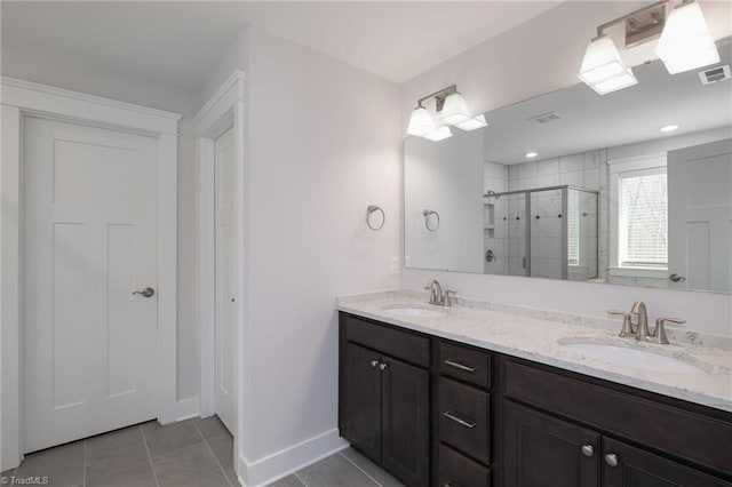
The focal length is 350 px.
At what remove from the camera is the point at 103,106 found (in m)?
2.18

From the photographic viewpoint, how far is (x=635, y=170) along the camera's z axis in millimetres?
1469

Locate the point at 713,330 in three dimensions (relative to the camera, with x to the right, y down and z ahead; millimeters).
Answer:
(1269, 320, 1265)

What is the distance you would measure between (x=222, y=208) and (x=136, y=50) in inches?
40.2

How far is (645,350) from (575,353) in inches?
13.8

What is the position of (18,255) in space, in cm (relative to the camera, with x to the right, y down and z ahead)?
(-194, 7, 193)

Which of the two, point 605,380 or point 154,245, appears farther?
point 154,245

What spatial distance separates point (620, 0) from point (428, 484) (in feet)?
7.35

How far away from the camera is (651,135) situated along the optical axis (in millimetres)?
1436

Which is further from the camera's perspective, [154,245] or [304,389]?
[154,245]

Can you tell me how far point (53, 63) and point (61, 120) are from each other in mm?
319

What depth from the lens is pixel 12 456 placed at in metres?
1.90

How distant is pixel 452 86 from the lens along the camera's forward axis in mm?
2076

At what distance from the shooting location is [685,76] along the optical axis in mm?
1333

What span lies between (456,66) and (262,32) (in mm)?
1128

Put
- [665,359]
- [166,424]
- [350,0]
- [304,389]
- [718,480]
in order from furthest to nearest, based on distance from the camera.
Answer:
[166,424]
[304,389]
[350,0]
[665,359]
[718,480]

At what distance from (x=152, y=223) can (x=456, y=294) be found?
2.12 metres

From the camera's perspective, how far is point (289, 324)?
6.27 feet

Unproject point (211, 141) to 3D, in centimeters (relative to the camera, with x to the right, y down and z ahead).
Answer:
(-112, -74, 250)

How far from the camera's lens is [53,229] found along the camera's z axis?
2100 millimetres

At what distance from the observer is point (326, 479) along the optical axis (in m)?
1.83

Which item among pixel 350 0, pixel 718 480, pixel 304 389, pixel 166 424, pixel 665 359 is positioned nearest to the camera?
pixel 718 480
